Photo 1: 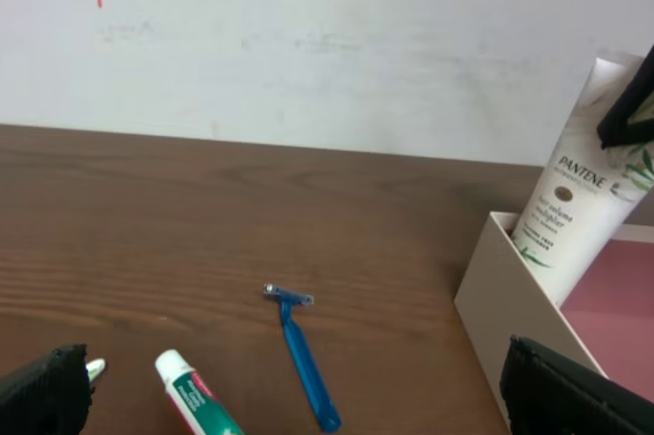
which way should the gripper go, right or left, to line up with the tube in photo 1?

Left.

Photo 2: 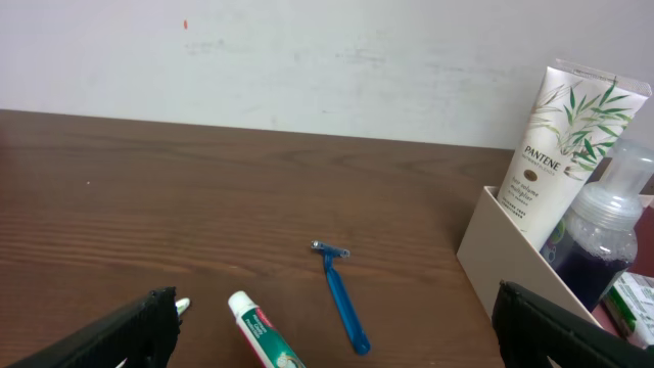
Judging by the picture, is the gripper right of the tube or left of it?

Left.

